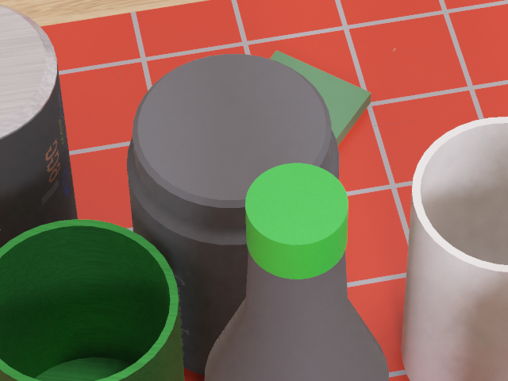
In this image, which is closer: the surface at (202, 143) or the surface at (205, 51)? The surface at (202, 143).
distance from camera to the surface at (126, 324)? About 85.7 cm.
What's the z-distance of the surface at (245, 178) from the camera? About 79.3 cm.
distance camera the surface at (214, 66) About 82.5 cm.
